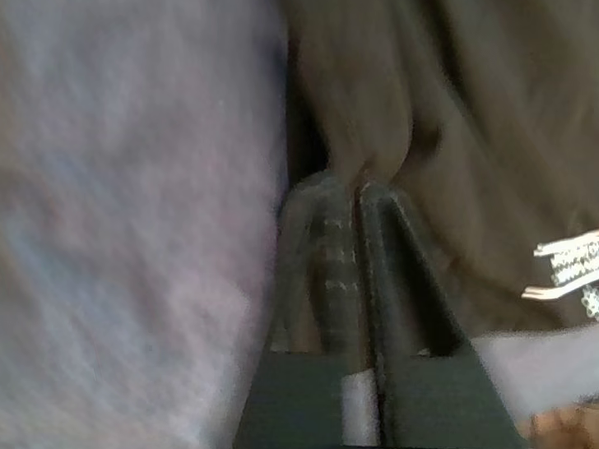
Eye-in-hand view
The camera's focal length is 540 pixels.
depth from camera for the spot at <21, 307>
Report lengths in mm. 223 millimeters.
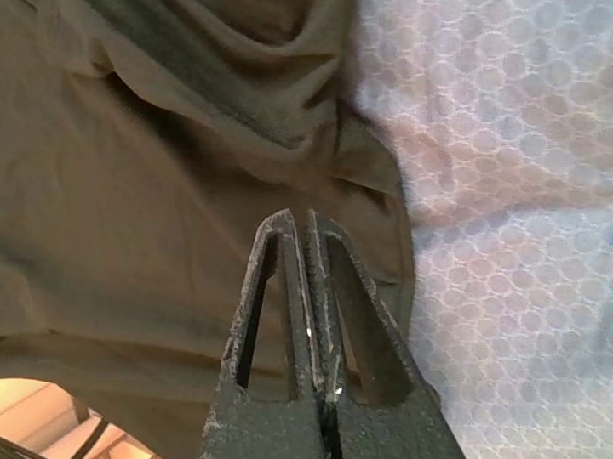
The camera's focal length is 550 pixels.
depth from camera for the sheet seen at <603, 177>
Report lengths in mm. 155 millimeters.
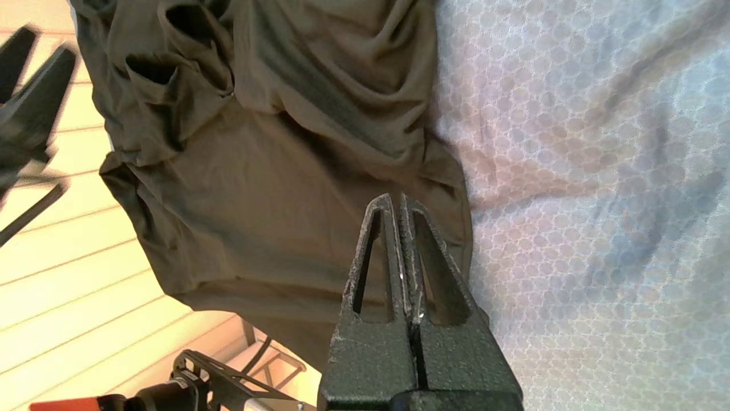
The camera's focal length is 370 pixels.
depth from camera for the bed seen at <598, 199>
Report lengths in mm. 161 millimeters.
